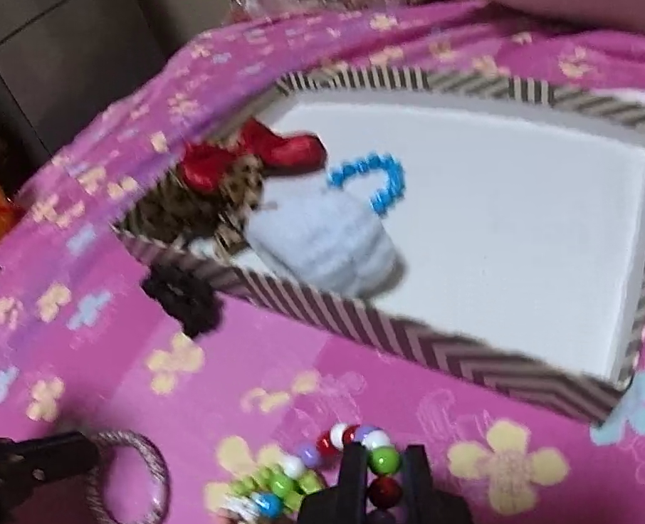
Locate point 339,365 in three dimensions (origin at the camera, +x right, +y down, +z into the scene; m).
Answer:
(0.008, 0.048, 0.198)

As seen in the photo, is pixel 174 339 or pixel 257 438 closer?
pixel 257 438

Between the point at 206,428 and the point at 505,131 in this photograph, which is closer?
the point at 206,428

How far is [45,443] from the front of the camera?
0.17m

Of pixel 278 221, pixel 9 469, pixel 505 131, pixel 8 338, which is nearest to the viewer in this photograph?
pixel 9 469

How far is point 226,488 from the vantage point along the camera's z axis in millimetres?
171

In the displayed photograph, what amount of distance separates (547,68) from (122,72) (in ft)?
4.57

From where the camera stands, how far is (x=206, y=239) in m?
0.30

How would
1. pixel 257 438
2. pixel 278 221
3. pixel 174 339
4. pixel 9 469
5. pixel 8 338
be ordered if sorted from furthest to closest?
1. pixel 8 338
2. pixel 174 339
3. pixel 278 221
4. pixel 257 438
5. pixel 9 469

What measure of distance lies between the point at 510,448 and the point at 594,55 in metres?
0.44

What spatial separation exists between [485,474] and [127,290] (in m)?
0.27

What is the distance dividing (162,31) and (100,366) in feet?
5.84

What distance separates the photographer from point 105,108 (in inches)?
51.00

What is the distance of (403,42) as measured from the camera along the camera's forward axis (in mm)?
498

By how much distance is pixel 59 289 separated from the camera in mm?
341

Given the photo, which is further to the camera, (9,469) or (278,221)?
(278,221)

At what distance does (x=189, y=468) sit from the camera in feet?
0.60

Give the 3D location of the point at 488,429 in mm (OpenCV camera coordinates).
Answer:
(65, 65, 155)

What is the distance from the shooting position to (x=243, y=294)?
235 millimetres

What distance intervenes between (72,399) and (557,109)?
1.279 ft

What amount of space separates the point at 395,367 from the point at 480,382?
40mm

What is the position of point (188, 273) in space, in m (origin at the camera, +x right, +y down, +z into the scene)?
(-0.081, 0.005, 0.257)

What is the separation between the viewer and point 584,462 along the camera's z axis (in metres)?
0.13
